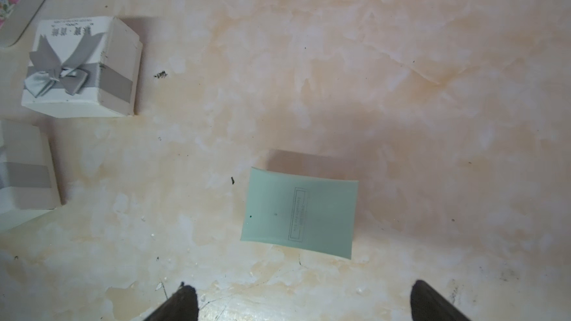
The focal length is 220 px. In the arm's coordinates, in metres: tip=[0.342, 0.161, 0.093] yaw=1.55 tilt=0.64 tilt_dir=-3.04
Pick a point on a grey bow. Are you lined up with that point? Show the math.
Grey bow: pixel (55, 71)
Spot straight below the gripper: (314, 257)
Error right in the image ≈ -0.205 m
Error up in the image ≈ 0.135 m
Image right, in the arm's axes = (cos(yaw), sin(yaw)) = (cos(1.55), sin(1.55)) = (0.021, 1.000)
Image up, in the arm's axes = (-sin(yaw), cos(yaw)) = (-1.000, 0.021)
Move = error right · image right + error up · image up = -0.205 · (0.021, 1.000) + 0.135 · (-1.000, 0.021) = (-0.139, -0.202) m
New position = tip + move = (0.342, 0.161) + (-0.139, -0.202) = (0.203, -0.041) m
Length of the move = √((-0.139)² + (-0.202)²) = 0.245 m
Lined up (within 0.02 m)? 0.245 ≥ 0.02, so no
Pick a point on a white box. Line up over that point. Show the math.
White box: pixel (105, 97)
Spot straight below the gripper: (314, 257)
Error right in the image ≈ -0.167 m
Error up in the image ≈ 0.118 m
Image right, in the arm's axes = (cos(yaw), sin(yaw)) = (cos(1.55), sin(1.55)) = (0.021, 1.000)
Image up, in the arm's axes = (-sin(yaw), cos(yaw)) = (-1.000, 0.021)
Move = error right · image right + error up · image up = -0.167 · (0.021, 1.000) + 0.118 · (-1.000, 0.021) = (-0.122, -0.165) m
New position = tip + move = (0.342, 0.161) + (-0.122, -0.165) = (0.220, -0.004) m
Length of the move = √((-0.122)² + (-0.165)²) = 0.205 m
Already lined up (within 0.02 m)? 0.205 ≥ 0.02, so no
